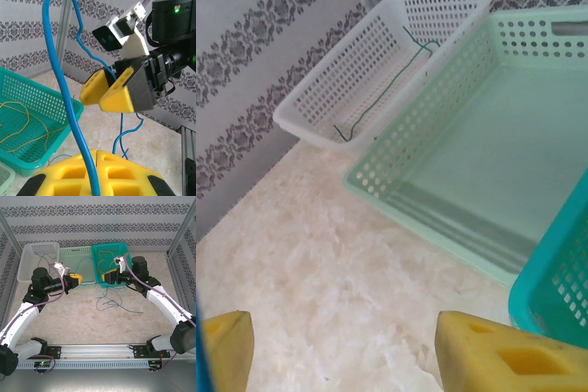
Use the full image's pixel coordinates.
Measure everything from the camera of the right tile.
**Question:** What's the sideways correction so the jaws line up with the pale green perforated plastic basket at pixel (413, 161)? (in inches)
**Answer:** 4.1 inches to the right.

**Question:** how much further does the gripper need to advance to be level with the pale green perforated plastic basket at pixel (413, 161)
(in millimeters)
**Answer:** About 405 millimeters.

